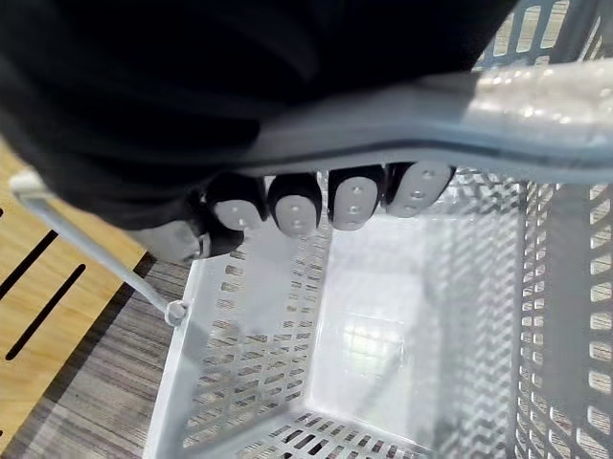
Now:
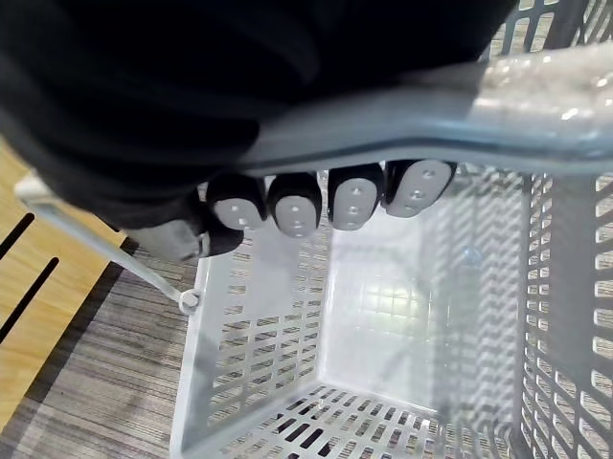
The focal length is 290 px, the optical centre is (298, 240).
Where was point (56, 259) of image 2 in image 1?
[83, 266]
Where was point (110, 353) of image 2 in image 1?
[126, 359]
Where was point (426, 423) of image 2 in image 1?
out of view
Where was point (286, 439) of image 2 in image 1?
out of view
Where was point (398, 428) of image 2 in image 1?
out of view
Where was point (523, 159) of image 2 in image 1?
on the gripper
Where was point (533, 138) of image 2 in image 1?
on the gripper
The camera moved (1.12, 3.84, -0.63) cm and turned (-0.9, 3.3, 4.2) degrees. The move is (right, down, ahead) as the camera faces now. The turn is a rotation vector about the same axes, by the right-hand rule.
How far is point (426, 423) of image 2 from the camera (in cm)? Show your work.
Match in image 1: out of view, so can't triangulate
Depth by eye ≈ 26.8 cm
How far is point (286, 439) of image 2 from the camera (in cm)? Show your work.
Match in image 1: out of view, so can't triangulate
Depth by eye ≈ 22.7 cm
